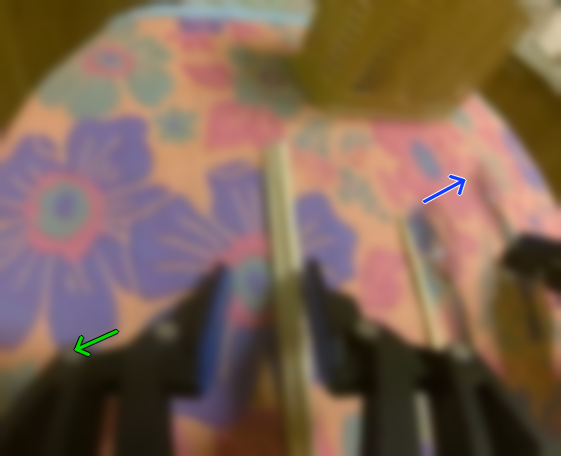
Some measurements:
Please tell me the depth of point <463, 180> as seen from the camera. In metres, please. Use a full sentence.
The z-distance from the camera to point <463, 180> is 0.237 m.
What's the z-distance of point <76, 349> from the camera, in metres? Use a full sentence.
From the look of it, point <76, 349> is 0.067 m from the camera.
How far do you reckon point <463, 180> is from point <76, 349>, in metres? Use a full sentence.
Measured point to point, point <463, 180> and point <76, 349> are 0.283 m apart.
